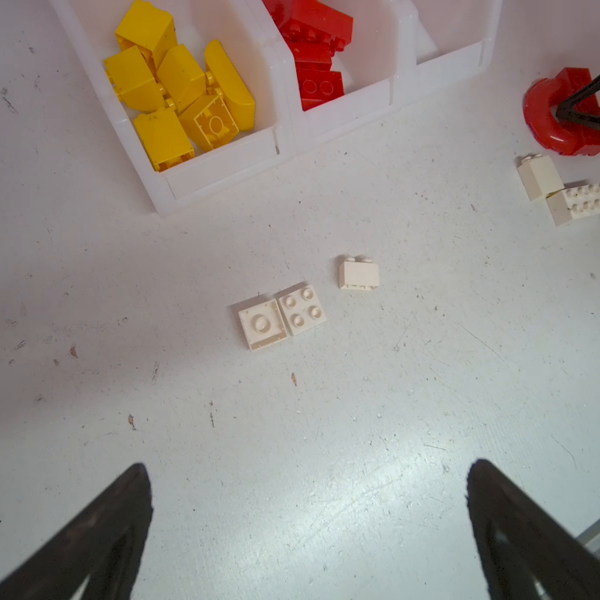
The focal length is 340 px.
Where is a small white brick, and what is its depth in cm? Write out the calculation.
Location: (300, 305)
Edges: (293, 291), (309, 328)
Size in the image = √((309 - 293)² + (328 - 291)²) = 40 px
Real size ≈ 3.2 cm
Depth = focal length × real size / size in the image = 340 × 3.2 / 40 = 27.2 cm
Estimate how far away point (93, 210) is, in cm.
27.0
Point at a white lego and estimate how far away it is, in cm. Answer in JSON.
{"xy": [583, 201], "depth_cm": 35.6}
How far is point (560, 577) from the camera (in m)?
0.061
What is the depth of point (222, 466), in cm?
25.2
